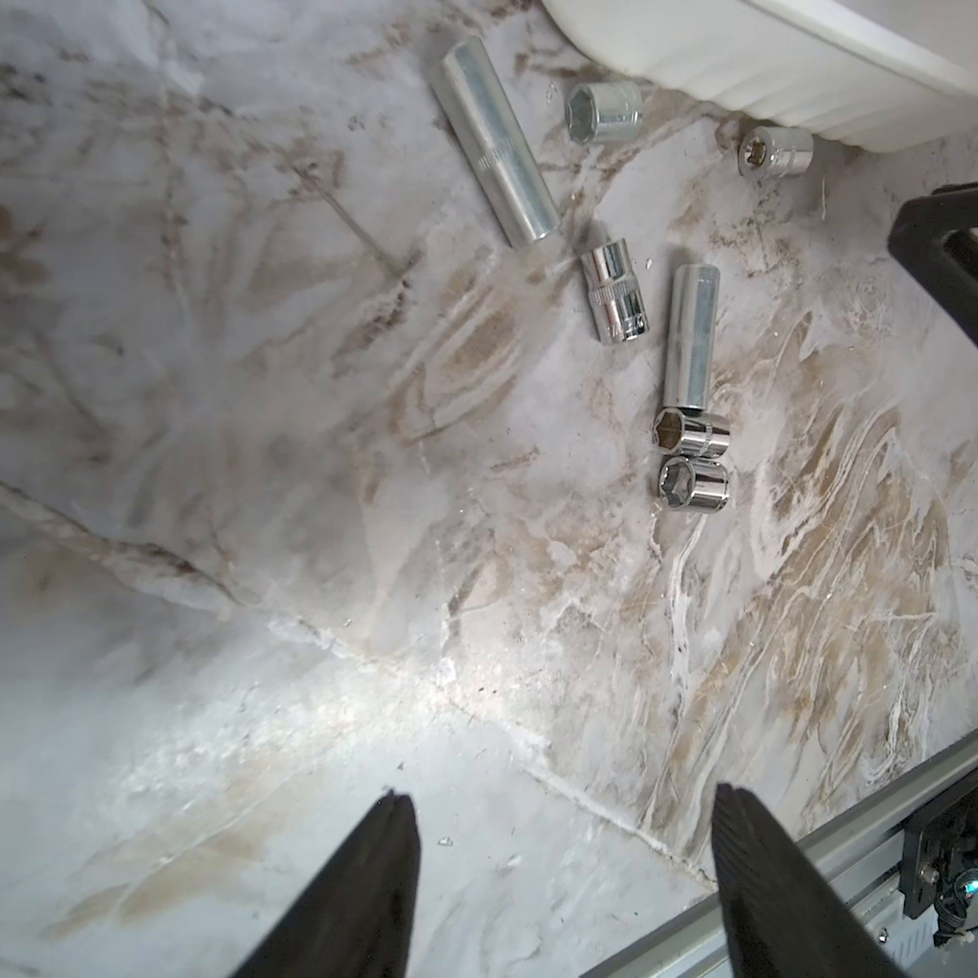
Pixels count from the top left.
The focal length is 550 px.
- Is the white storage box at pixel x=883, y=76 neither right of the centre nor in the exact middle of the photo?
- no
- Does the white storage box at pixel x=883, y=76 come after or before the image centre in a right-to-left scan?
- before
